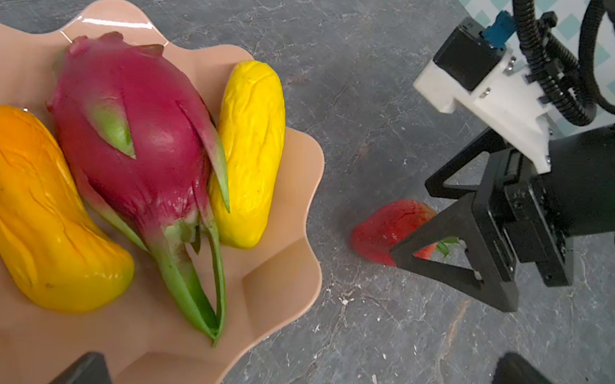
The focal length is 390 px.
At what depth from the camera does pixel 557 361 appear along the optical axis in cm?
39.0

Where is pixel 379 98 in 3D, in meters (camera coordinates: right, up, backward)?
(0.087, 0.108, -0.464)

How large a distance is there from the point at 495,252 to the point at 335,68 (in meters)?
0.29

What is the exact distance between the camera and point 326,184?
0.36 meters

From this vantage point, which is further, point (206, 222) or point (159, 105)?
point (206, 222)

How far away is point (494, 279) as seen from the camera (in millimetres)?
243

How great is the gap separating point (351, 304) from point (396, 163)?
0.17 meters

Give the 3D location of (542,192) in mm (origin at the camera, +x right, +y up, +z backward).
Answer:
(140, 1, -234)

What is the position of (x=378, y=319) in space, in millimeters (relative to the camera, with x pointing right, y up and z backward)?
(58, -95, -324)

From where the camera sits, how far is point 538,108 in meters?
0.23

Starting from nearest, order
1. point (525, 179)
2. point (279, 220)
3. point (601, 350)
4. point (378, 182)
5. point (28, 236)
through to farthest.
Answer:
point (28, 236) → point (525, 179) → point (279, 220) → point (378, 182) → point (601, 350)

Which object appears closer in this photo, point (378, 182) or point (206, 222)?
point (206, 222)

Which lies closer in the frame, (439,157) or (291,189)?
(291,189)

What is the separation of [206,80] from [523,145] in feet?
0.75

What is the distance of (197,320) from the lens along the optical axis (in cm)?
22.0

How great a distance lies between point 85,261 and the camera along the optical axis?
0.647ft

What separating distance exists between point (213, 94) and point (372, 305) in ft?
0.68

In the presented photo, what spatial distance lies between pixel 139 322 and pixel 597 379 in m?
0.43

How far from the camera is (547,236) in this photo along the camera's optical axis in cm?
22.3

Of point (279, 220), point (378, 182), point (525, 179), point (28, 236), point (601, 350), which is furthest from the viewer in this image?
point (601, 350)

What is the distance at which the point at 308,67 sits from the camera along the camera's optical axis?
0.43m

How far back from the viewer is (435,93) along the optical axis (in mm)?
245

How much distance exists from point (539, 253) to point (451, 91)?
0.335ft
